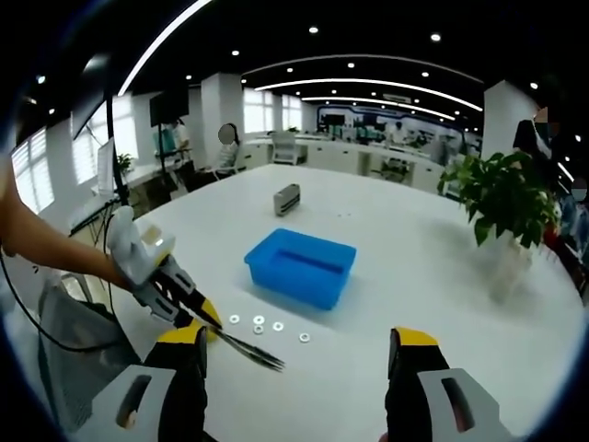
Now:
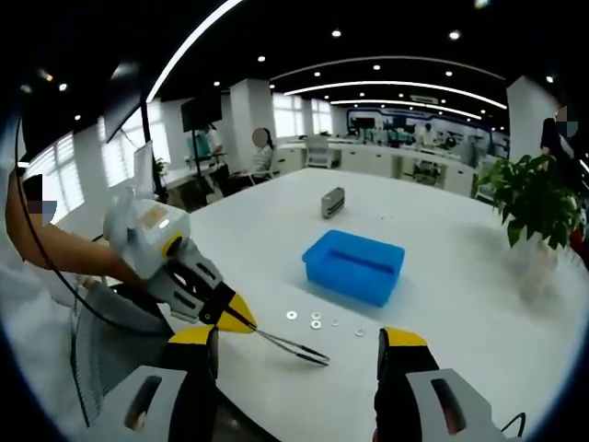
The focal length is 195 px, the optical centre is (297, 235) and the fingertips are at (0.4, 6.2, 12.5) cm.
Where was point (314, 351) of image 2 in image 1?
[268, 355]
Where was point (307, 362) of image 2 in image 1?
[263, 366]
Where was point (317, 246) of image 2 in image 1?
[262, 246]
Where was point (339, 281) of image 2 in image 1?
[282, 283]
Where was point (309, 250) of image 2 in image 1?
[253, 251]
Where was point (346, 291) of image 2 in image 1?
[291, 294]
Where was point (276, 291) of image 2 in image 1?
[220, 294]
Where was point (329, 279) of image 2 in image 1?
[275, 281]
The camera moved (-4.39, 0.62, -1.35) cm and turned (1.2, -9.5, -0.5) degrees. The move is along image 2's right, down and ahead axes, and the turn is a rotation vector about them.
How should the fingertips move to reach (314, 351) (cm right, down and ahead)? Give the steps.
In image 1: (268, 355)
Lens distortion: too large to triangulate
Depth by eye ≈ 22.8 cm
Right of the camera ≈ 2.3 cm
Down from the camera ≈ 15.5 cm
Offset = (right, down, depth) - fingertips = (2.3, 15.5, 22.8) - (0.4, 6.2, 12.5) = (1.9, 9.3, 10.3) cm
Is that point where the fingertips would close? no
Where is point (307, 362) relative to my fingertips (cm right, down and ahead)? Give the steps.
In image 1: (263, 366)
Lens distortion: too large to triangulate
Depth by eye ≈ 22.1 cm
Right of the camera ≈ 1.4 cm
Down from the camera ≈ 16.9 cm
Offset = (right, down, depth) - fingertips = (1.4, 16.9, 22.1) - (0.4, 6.2, 12.5) = (1.0, 10.7, 9.6) cm
Is that point where the fingertips would close? no
